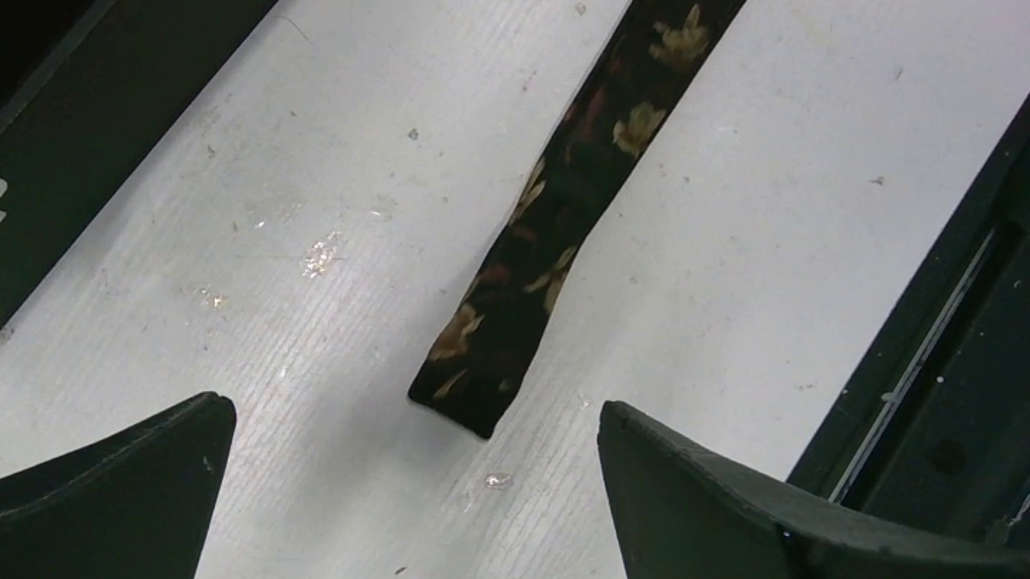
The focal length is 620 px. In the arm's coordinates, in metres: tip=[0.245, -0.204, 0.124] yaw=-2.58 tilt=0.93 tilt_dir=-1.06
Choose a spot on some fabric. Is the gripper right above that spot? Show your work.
Fabric: pixel (675, 17)
Going straight down, the gripper lands at: (405, 392)
Error right in the picture: about 0.118 m
Error up in the picture: about 0.168 m
Picture right, in the arm's axes = (cos(yaw), sin(yaw)) = (cos(-2.58), sin(-2.58)) = (-0.846, -0.533)
Picture up, in the arm's axes = (-sin(yaw), cos(yaw)) = (0.533, -0.846)
Move = error right * picture right + error up * picture up = 0.118 * (-0.846, -0.533) + 0.168 * (0.533, -0.846) = (-0.010, -0.205) m
New position = tip + move = (0.245, -0.204) + (-0.010, -0.205) = (0.235, -0.409) m
Length of the move = sqrt((-0.010)^2 + (-0.205)^2) = 0.205 m
Lined up (within 0.02 m)? 0.205 >= 0.02, so no
